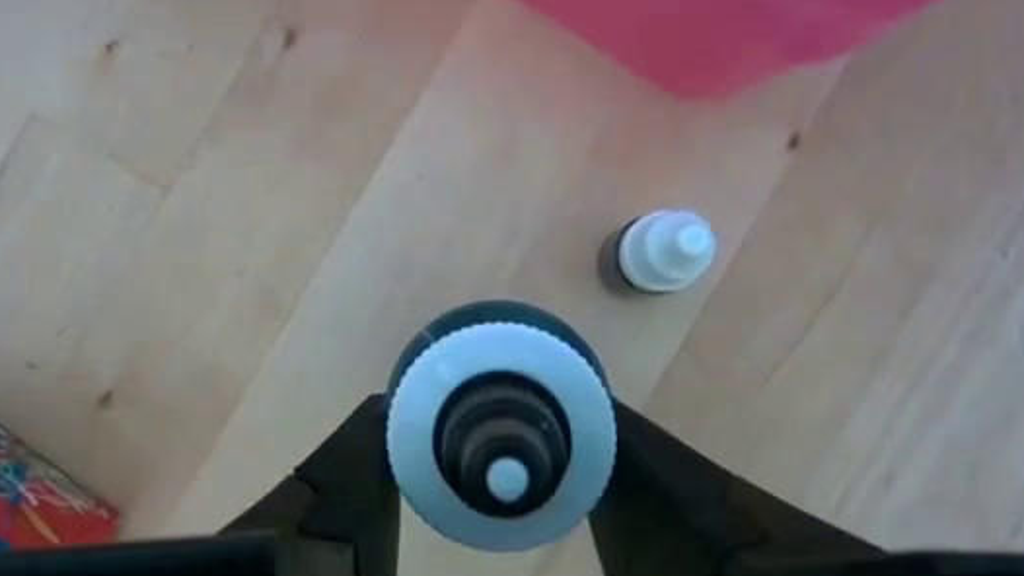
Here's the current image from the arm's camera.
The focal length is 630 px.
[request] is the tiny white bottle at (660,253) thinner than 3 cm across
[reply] Yep
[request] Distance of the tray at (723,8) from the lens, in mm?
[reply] Approx. 116 mm
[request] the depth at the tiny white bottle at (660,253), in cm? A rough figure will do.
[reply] Approx. 13 cm
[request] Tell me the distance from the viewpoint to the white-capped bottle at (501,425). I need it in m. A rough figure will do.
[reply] Approx. 0.07 m
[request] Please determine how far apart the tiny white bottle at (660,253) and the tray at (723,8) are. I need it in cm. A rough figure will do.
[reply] Approx. 5 cm
